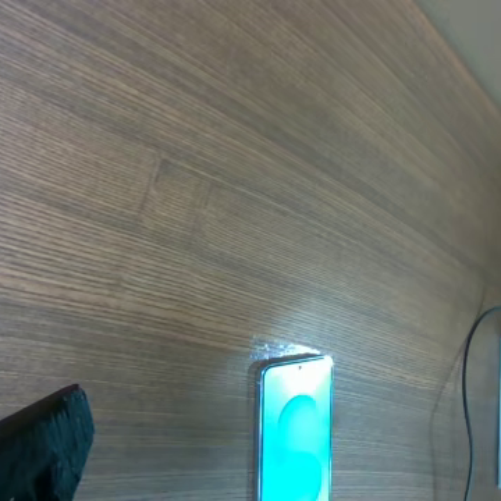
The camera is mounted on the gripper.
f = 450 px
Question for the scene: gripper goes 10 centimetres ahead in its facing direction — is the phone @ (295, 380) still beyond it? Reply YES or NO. YES
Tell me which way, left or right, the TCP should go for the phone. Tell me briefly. Measured against the claw, the phone lies left.
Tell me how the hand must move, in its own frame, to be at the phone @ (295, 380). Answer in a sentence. Go 1.5 centimetres to the left, 16.4 centimetres down and 19.1 centimetres forward.
